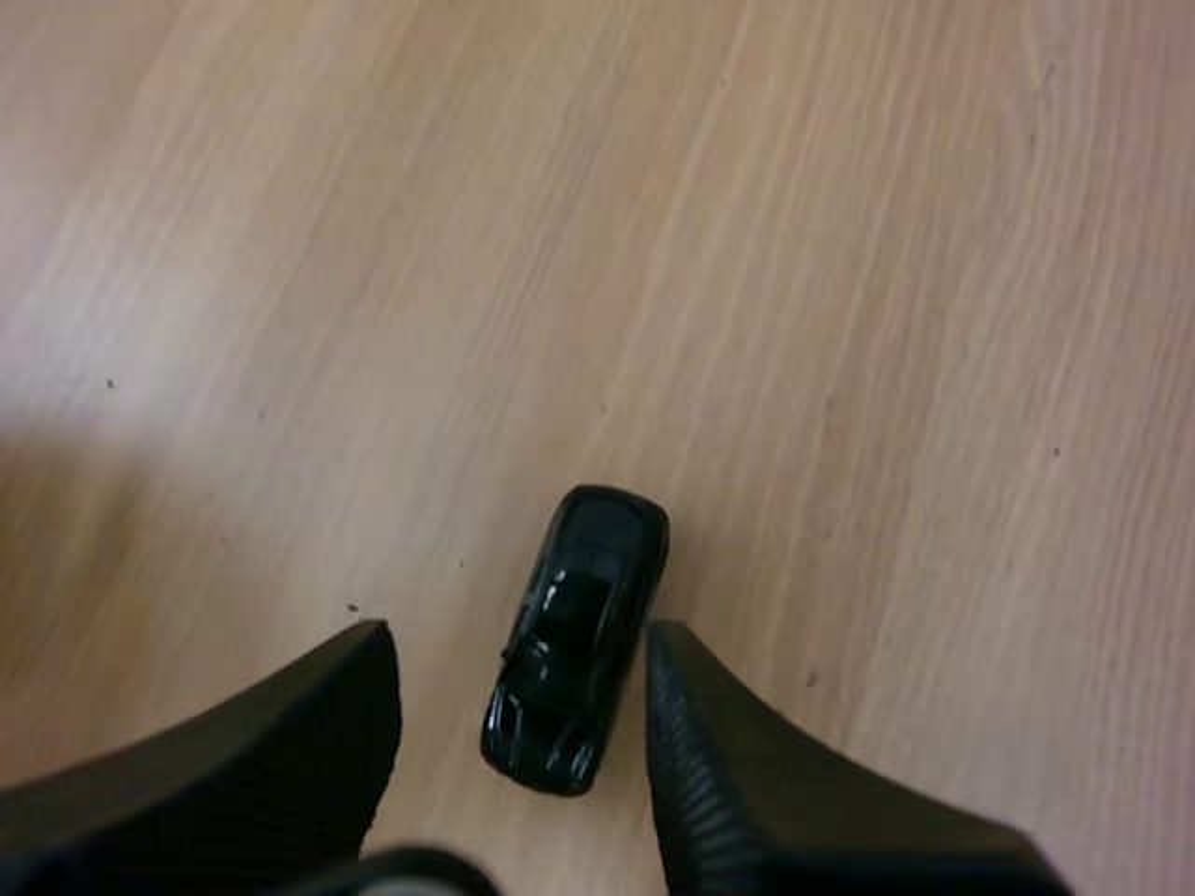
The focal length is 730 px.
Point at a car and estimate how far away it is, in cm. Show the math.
Location: (581, 626)
Endpoints: (525, 787), (622, 491)
Apparent span = sqrt((622 - 525)^2 + (787 - 491)^2) = 311 px
True span: about 6.7 cm
Distance from the camera = focal length * true span / apparent span = 730 * 6.7 / 311 = 15.7 cm
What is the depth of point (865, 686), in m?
0.16
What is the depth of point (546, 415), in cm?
19.1
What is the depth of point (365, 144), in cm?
22.1
